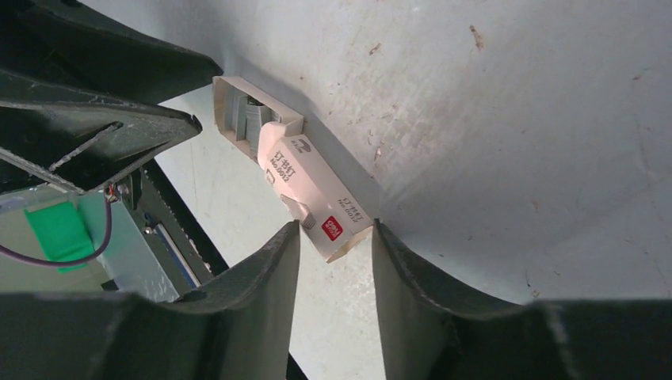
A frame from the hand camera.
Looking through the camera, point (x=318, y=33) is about 140 mm away.
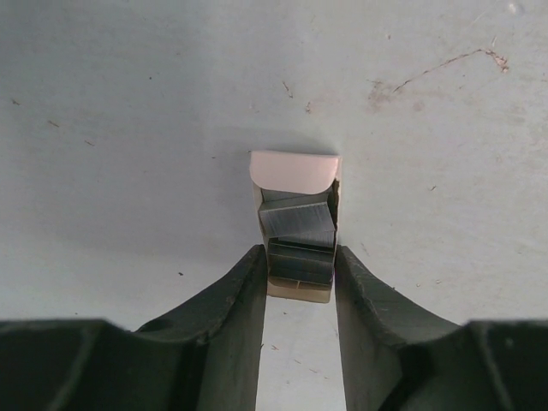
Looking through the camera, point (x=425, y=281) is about 150 mm away.
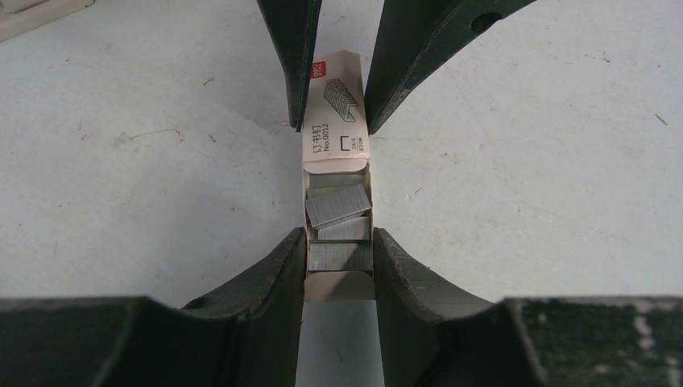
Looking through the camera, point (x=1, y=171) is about 189 mm away.
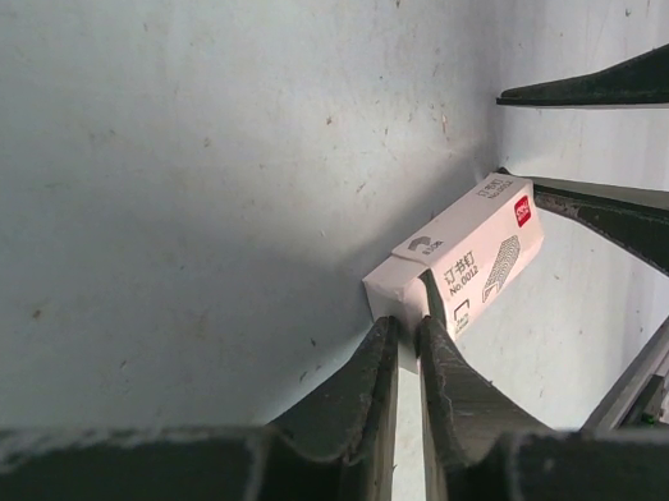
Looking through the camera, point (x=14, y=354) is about 89 mm away.
